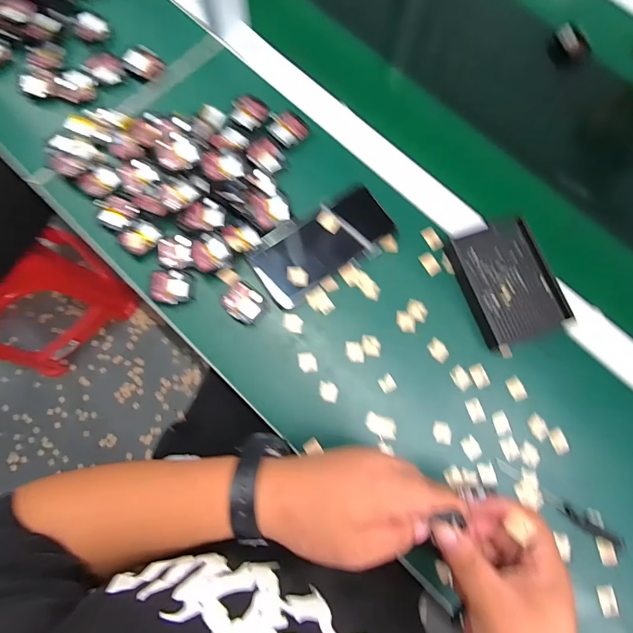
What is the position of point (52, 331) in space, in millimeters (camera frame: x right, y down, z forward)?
(-810, 45, 1132)

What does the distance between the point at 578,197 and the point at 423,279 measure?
778 mm

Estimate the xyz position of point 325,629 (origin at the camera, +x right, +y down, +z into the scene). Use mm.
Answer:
(6, 209, 245)

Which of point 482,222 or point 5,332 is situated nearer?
point 482,222

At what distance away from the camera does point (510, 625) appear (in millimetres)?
242

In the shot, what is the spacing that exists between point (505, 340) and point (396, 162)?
0.252 m

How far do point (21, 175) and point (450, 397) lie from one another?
563 millimetres

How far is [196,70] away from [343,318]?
38.8 centimetres

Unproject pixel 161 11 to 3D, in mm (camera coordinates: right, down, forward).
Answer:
(-210, -412, 498)

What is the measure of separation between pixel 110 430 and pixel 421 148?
3.614ft

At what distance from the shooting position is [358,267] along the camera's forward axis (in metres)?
0.419

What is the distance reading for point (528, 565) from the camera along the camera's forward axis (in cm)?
26.4

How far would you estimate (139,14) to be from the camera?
49.7cm

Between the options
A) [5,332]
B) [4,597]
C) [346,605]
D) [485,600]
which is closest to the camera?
[4,597]

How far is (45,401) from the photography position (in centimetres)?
107.7

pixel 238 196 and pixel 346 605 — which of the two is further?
pixel 238 196

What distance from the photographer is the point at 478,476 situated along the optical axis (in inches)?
14.84

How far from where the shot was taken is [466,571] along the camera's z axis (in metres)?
0.260

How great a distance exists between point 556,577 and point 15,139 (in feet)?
2.298

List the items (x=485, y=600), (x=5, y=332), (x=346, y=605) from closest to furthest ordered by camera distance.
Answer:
(x=485, y=600) < (x=346, y=605) < (x=5, y=332)

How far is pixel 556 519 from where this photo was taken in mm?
372

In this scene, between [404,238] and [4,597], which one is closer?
[4,597]

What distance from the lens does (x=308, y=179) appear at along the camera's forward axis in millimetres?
447
